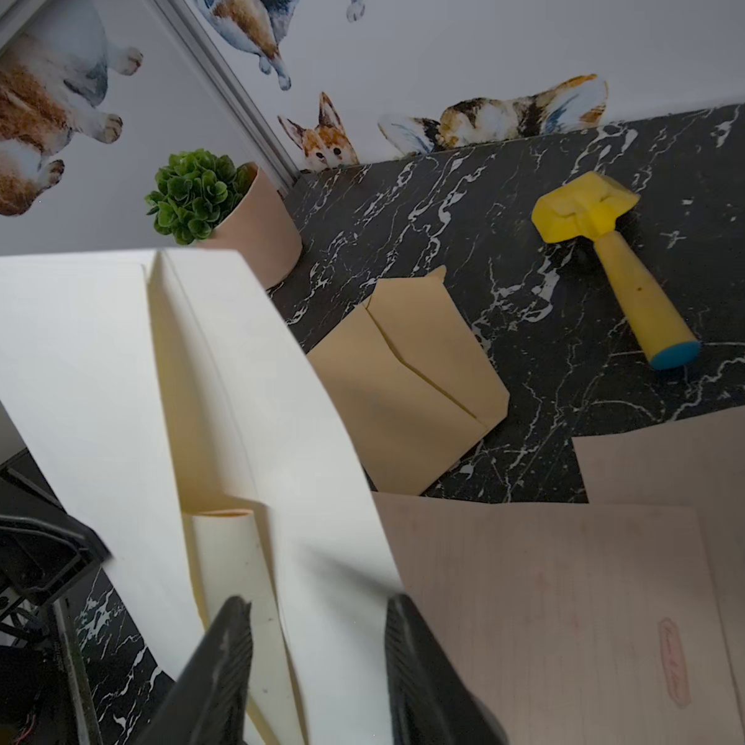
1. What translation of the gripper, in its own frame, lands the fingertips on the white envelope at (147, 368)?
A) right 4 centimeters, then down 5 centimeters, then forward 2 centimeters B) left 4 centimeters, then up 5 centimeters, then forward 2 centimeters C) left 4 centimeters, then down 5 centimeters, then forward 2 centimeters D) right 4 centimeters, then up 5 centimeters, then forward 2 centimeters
B)
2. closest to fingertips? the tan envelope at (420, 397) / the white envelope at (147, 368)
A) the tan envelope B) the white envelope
B)
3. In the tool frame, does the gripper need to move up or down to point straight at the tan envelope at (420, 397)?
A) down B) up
A)
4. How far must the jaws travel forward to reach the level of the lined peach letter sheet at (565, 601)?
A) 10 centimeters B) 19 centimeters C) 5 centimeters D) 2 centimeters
A)
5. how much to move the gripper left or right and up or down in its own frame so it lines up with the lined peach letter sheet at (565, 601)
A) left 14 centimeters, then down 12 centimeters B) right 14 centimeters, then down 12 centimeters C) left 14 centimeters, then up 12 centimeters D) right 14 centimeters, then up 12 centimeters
B)
